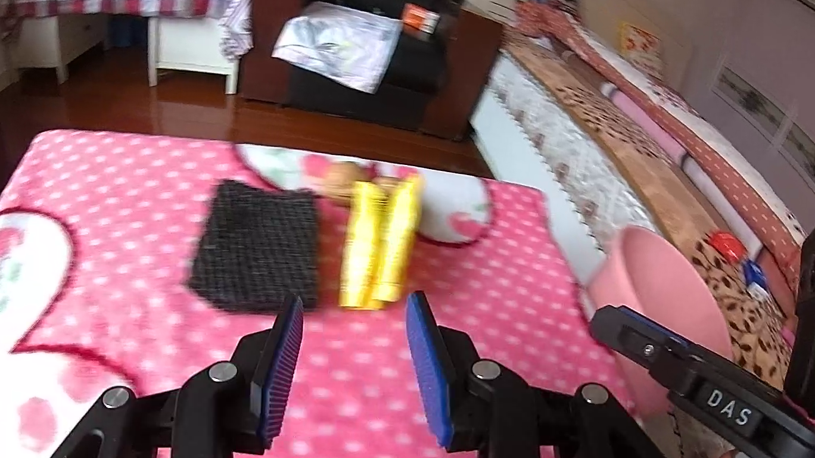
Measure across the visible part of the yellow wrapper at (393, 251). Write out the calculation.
True size ~ 8.7 cm
Opposite edges: (382, 302), (411, 176)
Size in pixels = sqrt((411 - 382)**2 + (302 - 176)**2) = 129 px
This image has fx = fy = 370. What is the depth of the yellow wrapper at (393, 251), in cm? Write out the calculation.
Depth = focal length * true size / size in pixels = 370 * 8.7 / 129 = 25.0 cm
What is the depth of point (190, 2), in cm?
106.7
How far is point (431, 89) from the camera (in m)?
1.290
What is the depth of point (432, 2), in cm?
145.9
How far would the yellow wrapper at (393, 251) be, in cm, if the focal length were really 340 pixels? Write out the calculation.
Depth = focal length * true size / size in pixels = 340 * 8.7 / 129 = 22.9 cm
